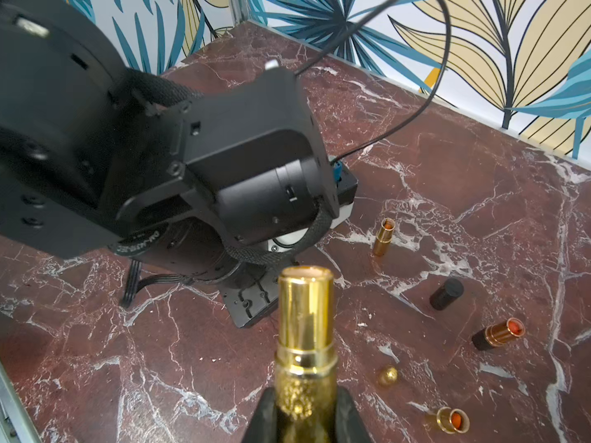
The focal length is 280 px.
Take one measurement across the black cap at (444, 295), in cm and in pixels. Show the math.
True span ≈ 4.5 cm
Edges: (433, 307), (460, 281)
Apparent span = √((460 − 433)² + (307 − 281)²) = 37 px
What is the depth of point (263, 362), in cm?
31.8
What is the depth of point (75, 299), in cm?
36.6
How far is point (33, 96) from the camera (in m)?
0.088
